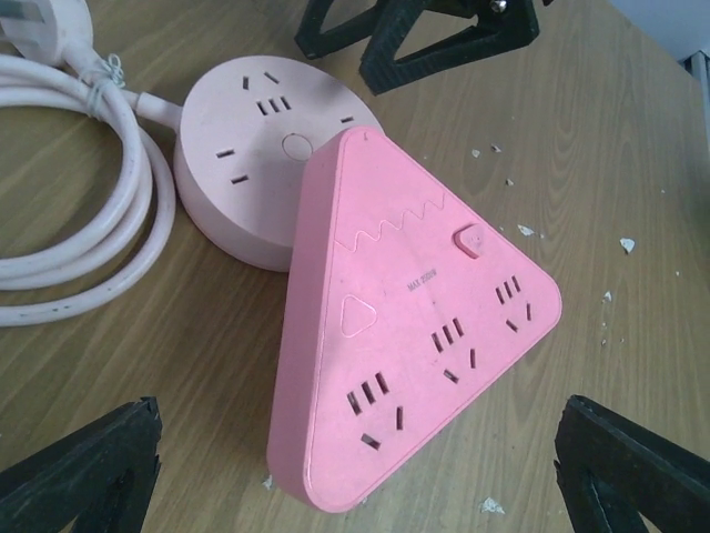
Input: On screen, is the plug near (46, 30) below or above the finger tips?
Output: above
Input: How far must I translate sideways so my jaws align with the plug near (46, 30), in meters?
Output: left: 0.122 meters
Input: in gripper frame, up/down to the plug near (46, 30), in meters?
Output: up: 0.084 meters
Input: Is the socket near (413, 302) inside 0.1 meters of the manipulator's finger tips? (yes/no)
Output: yes
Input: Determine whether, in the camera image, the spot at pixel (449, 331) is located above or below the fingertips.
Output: above
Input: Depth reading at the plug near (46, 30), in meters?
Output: 0.170 meters
